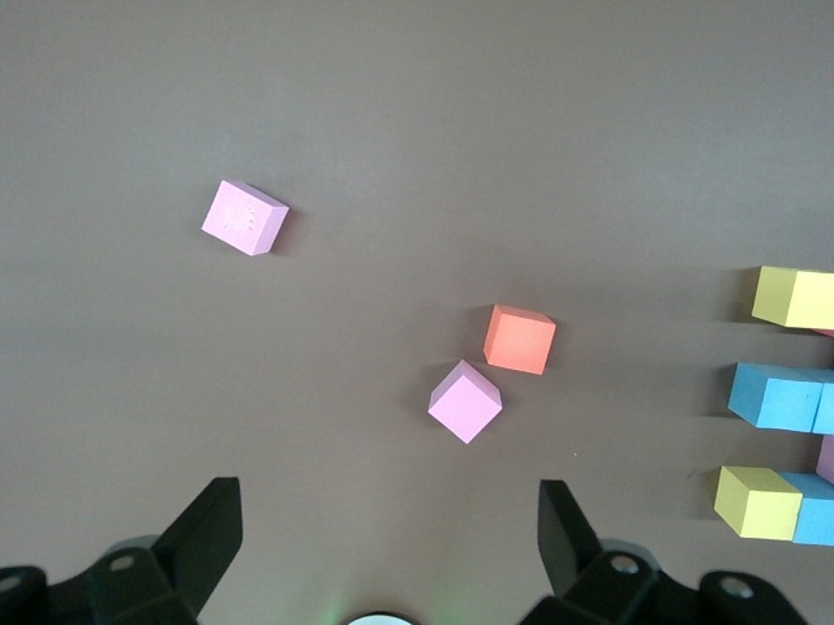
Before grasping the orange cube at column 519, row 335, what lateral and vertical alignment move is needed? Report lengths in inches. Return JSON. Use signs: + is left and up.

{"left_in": -5, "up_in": 0}

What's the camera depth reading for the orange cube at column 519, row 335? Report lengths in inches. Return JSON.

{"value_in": 22}

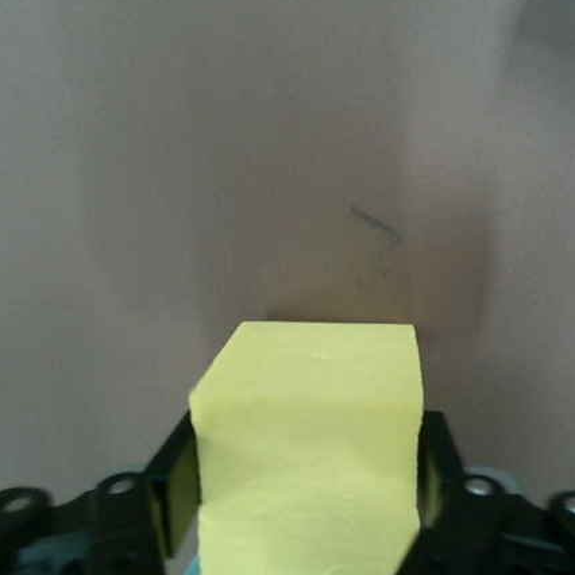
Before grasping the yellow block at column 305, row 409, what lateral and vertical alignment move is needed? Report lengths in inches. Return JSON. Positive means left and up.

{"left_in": 0, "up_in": 1}

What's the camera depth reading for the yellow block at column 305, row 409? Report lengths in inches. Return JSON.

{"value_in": 5}

